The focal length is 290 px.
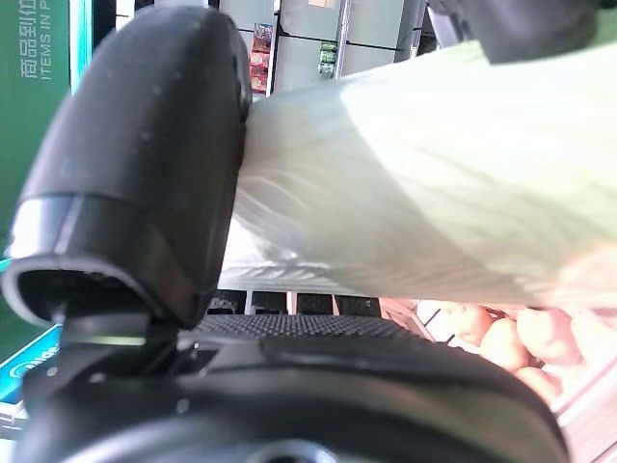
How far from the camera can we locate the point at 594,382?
0.802ft

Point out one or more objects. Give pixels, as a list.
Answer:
- pale cabbage [415,193]
